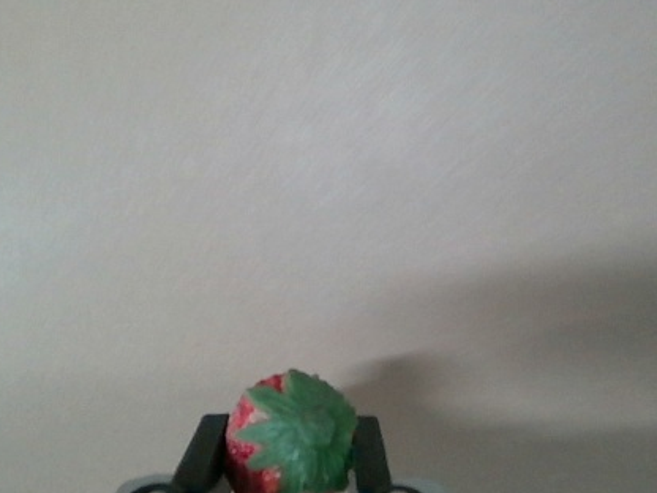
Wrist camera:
What's the distance to pixel column 536, row 82 from the camera position? Use a full sentence.
=> The image puts pixel column 536, row 82 at a depth of 7.3 inches.
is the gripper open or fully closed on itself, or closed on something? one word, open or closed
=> Closed
distance from camera to pixel column 37, row 212? Use a full sentence.
=> In camera coordinates, pixel column 37, row 212 has a depth of 9.5 inches.
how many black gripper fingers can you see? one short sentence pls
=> Two black gripper fingers are visible.
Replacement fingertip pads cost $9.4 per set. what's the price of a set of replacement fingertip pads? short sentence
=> A set of replacement fingertip pads costs $9.4.
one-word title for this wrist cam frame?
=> Grasp
